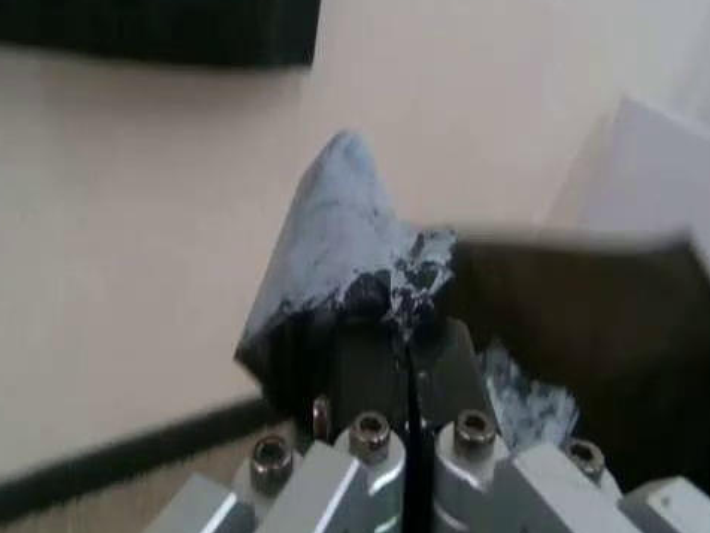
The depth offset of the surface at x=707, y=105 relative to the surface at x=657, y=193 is 30cm.
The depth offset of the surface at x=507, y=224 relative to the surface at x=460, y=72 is 22cm.
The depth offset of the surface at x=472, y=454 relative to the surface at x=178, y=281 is -45cm.
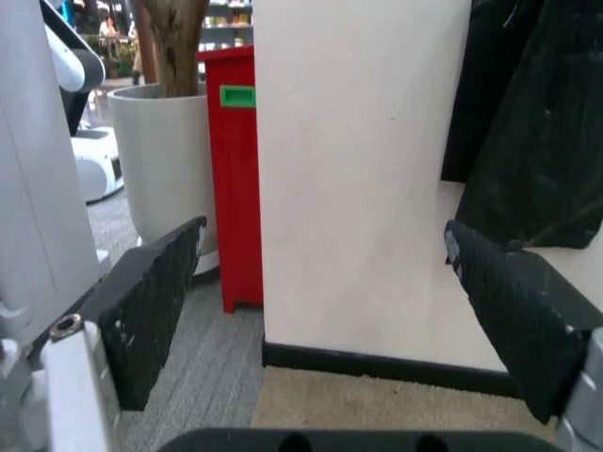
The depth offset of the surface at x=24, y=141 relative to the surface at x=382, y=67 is 16cm.
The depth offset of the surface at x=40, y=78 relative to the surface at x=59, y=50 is -68cm.
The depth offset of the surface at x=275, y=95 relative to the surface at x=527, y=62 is 13cm.
